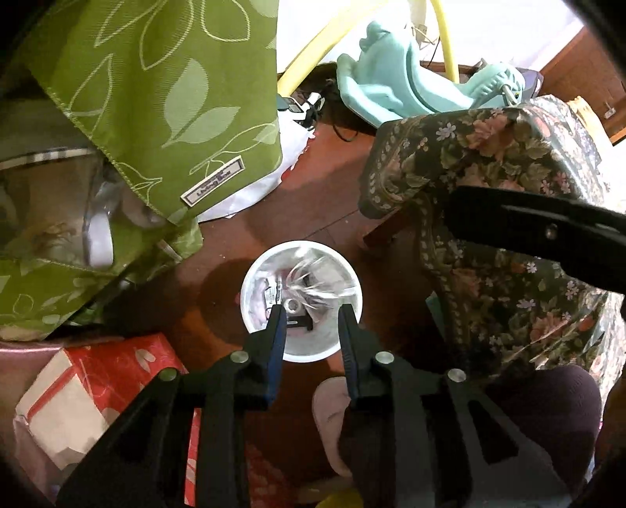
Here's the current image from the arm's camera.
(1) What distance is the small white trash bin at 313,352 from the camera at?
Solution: 35.2 centimeters
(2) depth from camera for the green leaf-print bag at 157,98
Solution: 8.3 centimeters
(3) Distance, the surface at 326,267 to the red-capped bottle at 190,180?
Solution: Red-capped bottle not found
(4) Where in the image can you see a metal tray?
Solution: No metal tray in view
